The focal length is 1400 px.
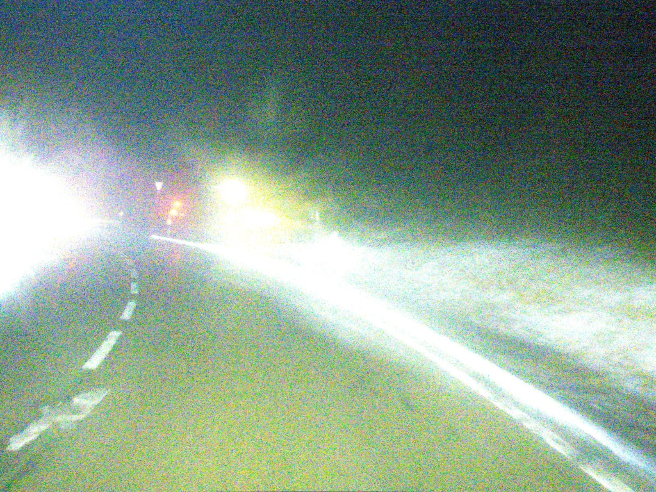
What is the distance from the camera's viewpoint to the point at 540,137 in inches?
1436

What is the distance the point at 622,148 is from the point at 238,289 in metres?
26.7

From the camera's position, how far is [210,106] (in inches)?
2247

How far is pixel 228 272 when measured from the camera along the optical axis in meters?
51.6

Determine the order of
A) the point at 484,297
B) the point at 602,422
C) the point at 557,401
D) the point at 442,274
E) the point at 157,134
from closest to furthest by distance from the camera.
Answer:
the point at 602,422 → the point at 557,401 → the point at 484,297 → the point at 442,274 → the point at 157,134

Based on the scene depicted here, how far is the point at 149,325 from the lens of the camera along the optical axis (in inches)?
735

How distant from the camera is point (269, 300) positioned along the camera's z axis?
51722 millimetres

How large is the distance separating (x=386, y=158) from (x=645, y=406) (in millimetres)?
40065

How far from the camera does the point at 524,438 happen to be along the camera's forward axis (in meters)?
9.96

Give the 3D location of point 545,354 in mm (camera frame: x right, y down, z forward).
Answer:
(2532, 1259, 16387)

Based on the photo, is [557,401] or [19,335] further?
[19,335]

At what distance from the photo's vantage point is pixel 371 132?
51.4 m

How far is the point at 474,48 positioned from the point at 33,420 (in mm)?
31764

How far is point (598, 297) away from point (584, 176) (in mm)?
8478

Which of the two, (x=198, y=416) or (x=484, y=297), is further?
(x=484, y=297)

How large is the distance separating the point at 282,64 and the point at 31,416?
137ft

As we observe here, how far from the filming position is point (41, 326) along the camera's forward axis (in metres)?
18.0

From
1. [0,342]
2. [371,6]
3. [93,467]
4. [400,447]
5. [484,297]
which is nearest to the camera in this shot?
[93,467]

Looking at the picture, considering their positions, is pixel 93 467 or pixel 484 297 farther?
pixel 484 297

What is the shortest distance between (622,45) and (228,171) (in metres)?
30.6

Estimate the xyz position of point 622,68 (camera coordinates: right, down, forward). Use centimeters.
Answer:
(594, -356, 2840)

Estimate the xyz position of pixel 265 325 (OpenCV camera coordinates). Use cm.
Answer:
(-232, 290, 5161)

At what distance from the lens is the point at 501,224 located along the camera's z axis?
114 ft
